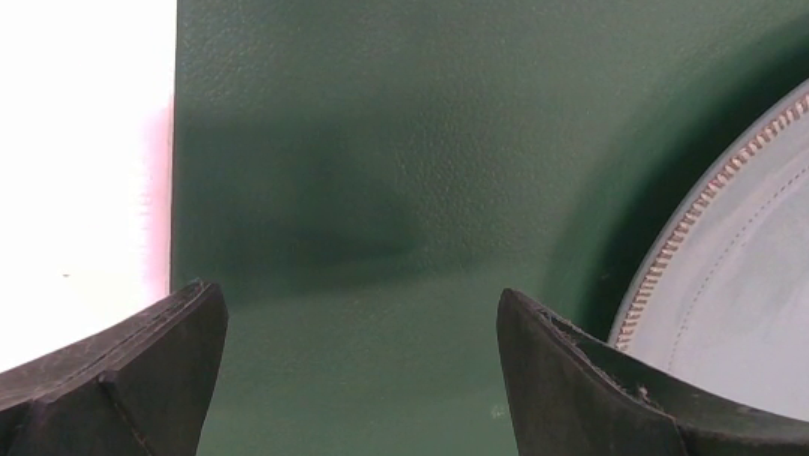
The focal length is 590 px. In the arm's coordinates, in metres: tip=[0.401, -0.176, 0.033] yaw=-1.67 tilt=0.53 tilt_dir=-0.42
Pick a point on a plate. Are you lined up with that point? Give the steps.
Plate: at (736, 302)
Where the gripper would land: (348, 267)
Error right in the image ≈ 0.123 m
Error up in the image ≈ -0.019 m
Image right, in the arm's axes = (cos(yaw), sin(yaw)) = (cos(-1.67), sin(-1.67)) = (-0.099, -0.995)
Image up, in the arm's axes = (-sin(yaw), cos(yaw)) = (0.995, -0.099)
Move = error right × image right + error up × image up = 0.123 × (-0.099, -0.995) + (-0.019) × (0.995, -0.099) = (-0.031, -0.121) m
Target = tip + move = (0.401, -0.176) + (-0.031, -0.121) = (0.370, -0.297) m
Distance to move = √((-0.031)² + (-0.121)²) = 0.125 m
Lined up (within 0.02 m)? 0.125 ≥ 0.02, so no
